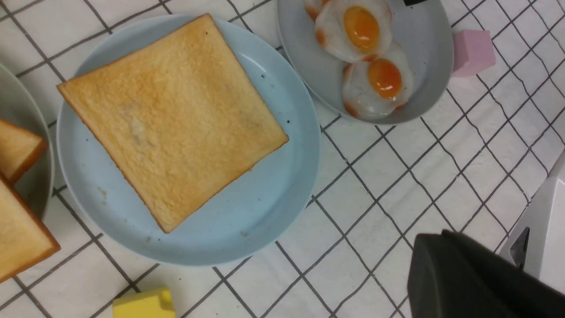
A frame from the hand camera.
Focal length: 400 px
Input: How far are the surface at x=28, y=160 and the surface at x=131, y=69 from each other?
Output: 8.4 centimeters
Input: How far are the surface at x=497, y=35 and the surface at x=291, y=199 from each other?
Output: 32.5 centimeters
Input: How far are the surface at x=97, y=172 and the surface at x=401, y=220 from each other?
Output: 25.2 centimeters
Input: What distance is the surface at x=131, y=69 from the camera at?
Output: 26.6 centimeters
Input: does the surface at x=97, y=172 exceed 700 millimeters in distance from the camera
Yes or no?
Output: no
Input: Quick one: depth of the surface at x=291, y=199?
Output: 31.6 centimeters
